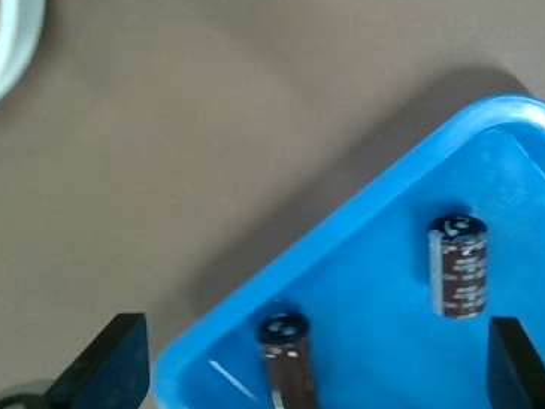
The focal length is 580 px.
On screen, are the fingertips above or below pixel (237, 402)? above
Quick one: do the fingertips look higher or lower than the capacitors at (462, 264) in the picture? lower
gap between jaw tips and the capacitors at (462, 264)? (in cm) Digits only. 14
